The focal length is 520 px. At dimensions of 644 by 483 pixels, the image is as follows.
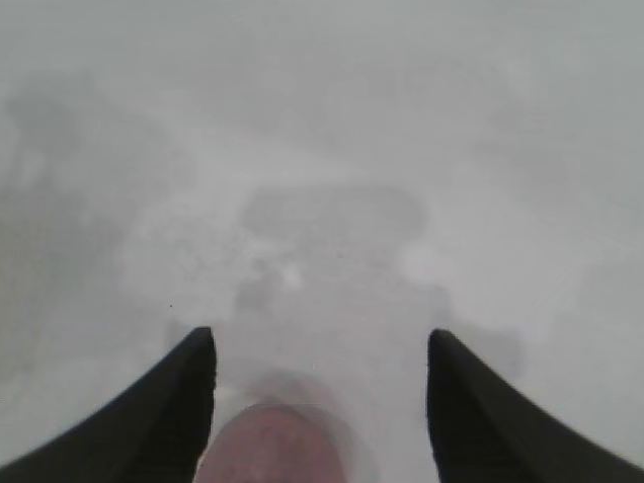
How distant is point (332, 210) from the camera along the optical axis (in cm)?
25.1

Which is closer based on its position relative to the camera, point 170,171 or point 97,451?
point 97,451

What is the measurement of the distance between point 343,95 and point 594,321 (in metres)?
0.160

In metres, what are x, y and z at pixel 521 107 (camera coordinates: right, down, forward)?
(0.097, -0.065, 0.251)

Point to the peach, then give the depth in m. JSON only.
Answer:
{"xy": [276, 446], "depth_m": 0.213}

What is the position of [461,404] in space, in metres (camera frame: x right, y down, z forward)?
(0.026, 0.030, 0.098)

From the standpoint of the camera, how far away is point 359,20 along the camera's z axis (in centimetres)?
25.6

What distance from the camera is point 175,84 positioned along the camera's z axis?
0.840ft

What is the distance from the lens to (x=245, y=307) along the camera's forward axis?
0.820 feet

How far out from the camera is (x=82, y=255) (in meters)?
0.253

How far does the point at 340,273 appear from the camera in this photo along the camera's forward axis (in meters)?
0.249

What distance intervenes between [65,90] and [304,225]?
13.6 centimetres

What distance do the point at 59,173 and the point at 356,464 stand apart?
0.199 metres

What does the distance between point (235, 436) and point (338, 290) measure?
79 mm

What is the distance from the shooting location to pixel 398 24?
0.837ft

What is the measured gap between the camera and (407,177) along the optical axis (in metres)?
0.251

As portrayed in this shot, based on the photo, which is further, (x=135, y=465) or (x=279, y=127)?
(x=279, y=127)
